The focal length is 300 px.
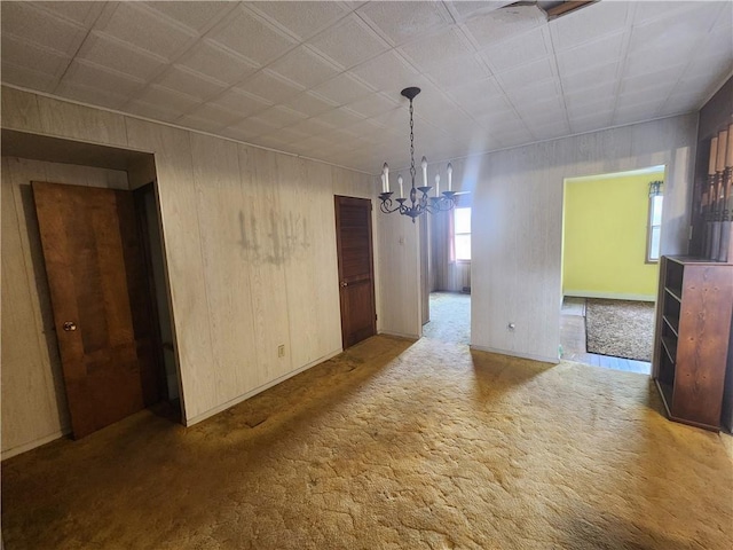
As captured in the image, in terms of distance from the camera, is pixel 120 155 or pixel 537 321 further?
pixel 537 321

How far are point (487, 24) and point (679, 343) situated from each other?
270 cm

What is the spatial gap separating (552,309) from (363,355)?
238cm

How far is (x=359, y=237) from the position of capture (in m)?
4.47

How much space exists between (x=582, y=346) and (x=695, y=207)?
2.04 m

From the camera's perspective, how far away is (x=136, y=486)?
79.0 inches

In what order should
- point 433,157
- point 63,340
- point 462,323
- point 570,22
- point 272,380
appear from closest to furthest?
point 570,22 < point 63,340 < point 272,380 < point 433,157 < point 462,323

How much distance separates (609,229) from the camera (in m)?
6.30

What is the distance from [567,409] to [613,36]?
270cm

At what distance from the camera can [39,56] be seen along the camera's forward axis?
5.07ft

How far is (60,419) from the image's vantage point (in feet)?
8.33

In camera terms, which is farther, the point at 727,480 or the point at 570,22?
the point at 727,480

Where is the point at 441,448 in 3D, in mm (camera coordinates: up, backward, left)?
(-1295, -2240, -560)

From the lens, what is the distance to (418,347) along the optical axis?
4.26 metres

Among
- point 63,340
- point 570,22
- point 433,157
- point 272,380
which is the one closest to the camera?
point 570,22

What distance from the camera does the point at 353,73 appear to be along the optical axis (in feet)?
5.99

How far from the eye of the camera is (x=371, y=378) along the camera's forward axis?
339 cm

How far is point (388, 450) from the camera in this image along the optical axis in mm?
2246

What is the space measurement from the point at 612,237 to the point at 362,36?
7.07 metres

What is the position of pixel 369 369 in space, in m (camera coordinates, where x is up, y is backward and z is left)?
(-1.15, -3.64, -0.03)

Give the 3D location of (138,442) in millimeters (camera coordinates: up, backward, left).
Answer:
(-1370, -2451, 1866)

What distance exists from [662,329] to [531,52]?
119 inches

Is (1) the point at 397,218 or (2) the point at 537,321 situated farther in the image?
(1) the point at 397,218
